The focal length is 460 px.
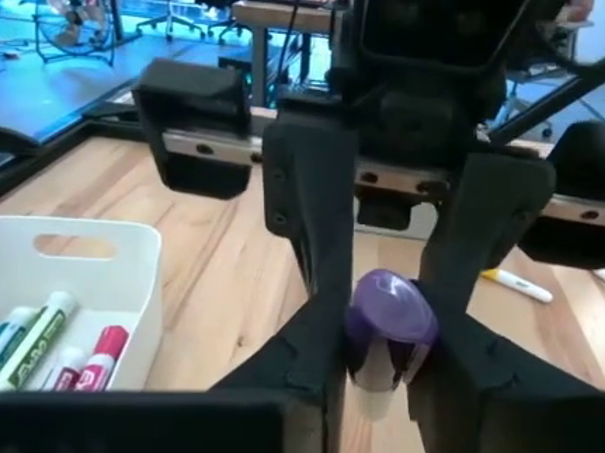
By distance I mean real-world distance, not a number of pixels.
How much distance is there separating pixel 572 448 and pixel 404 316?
40mm

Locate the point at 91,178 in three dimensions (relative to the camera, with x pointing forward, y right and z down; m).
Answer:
(0.552, -0.247, -0.057)

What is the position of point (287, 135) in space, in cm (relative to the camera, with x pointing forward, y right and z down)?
(14.8, -0.5, -3.0)

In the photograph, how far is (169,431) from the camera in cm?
3.7

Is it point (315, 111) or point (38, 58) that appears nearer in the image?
point (315, 111)

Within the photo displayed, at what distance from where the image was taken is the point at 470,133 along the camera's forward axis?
155 millimetres

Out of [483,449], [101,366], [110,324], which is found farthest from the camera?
[110,324]

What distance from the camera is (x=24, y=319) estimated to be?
1.097ft

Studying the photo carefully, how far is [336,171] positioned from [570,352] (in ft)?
1.046

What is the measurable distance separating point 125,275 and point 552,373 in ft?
1.086

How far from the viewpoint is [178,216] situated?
0.495 m

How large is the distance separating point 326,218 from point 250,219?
0.368 metres

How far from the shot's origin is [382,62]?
14.8 centimetres

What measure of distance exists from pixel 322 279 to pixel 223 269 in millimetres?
310

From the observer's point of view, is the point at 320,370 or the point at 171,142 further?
the point at 171,142

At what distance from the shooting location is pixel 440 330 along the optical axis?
78mm

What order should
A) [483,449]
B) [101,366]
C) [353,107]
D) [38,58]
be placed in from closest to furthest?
1. [483,449]
2. [353,107]
3. [101,366]
4. [38,58]

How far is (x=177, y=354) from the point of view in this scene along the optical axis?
1.113 ft

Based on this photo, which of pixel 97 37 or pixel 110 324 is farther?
pixel 97 37

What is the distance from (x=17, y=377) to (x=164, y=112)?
0.232 metres

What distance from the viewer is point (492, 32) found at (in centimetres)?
13.4

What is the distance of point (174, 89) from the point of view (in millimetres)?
152

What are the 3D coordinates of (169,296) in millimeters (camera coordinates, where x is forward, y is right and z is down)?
(391, -111, 59)
